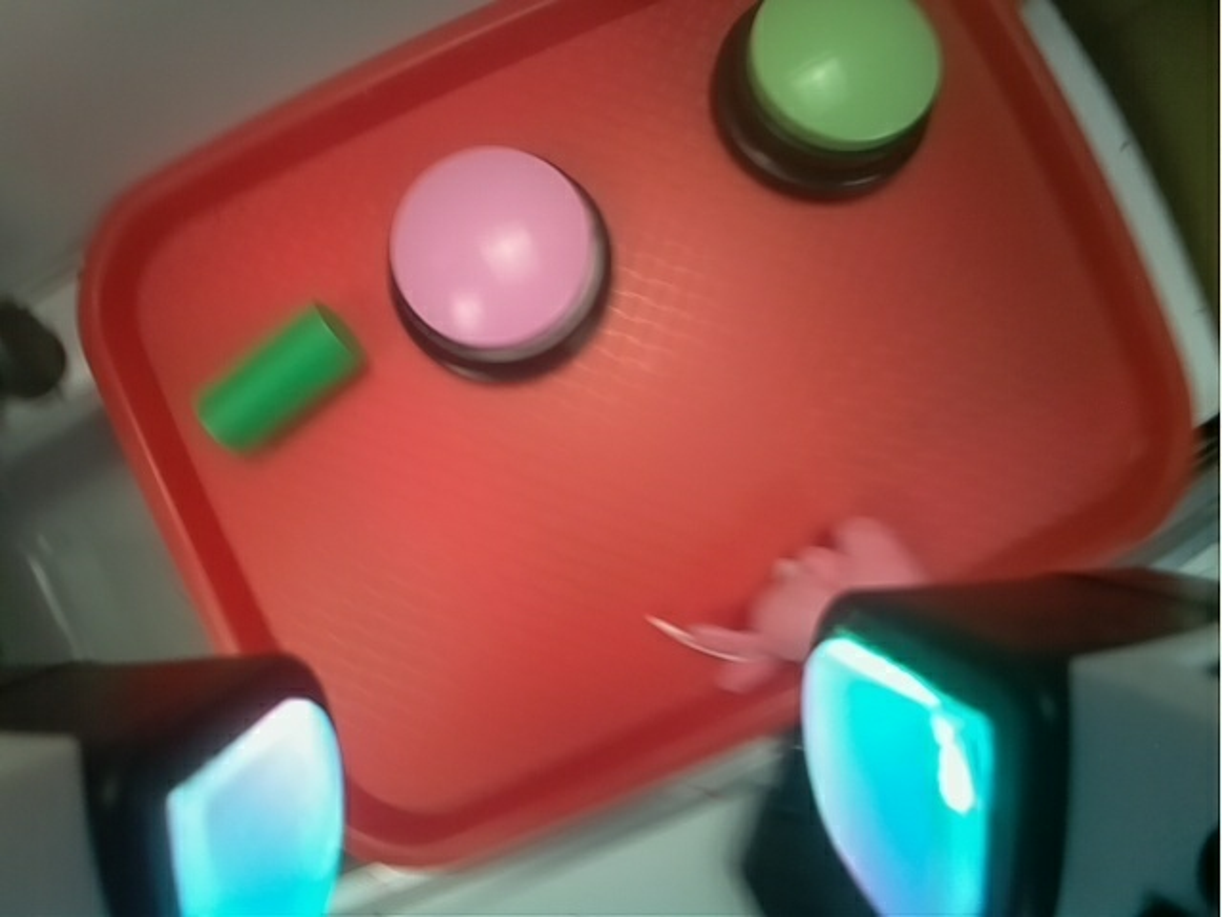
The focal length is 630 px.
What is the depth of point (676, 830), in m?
0.258
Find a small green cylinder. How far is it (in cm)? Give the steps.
Pixel: (279, 379)
Opposite edges: (212, 436), (346, 328)
Apparent size = √((346 − 212)² + (436 − 328)²) = 172 px
Actual size ≈ 6.7 cm
Distance = focal length × actual size / apparent size = 630 × 6.7 / 172 = 24.5 cm
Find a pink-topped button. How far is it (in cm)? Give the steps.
Pixel: (497, 258)
Opposite edges: (418, 177), (572, 331)
Apparent size = √((572 − 418)² + (331 − 177)²) = 218 px
Actual size ≈ 7.5 cm
Distance = focal length × actual size / apparent size = 630 × 7.5 / 218 = 21.7 cm
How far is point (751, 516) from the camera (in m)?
0.255
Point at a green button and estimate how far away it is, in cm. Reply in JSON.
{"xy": [835, 86], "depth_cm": 21.4}
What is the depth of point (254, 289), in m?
0.257
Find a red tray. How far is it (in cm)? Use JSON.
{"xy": [631, 478], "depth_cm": 25.6}
